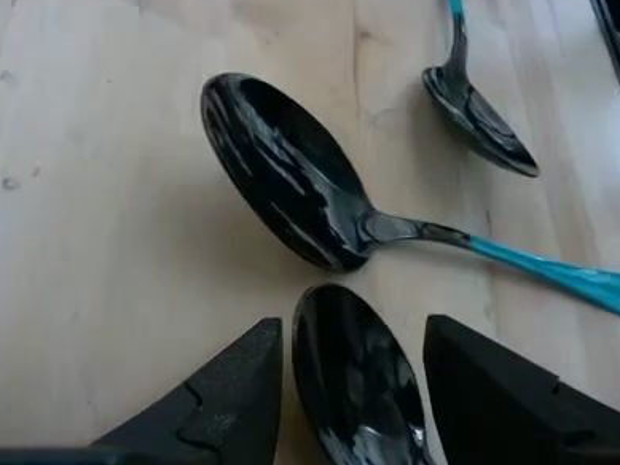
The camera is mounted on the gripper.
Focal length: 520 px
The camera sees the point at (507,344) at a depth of 0.158 m.
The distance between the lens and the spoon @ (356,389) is 0.107 m.
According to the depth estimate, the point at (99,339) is 0.098 m from the camera.
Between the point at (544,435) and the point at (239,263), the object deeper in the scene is the point at (239,263).
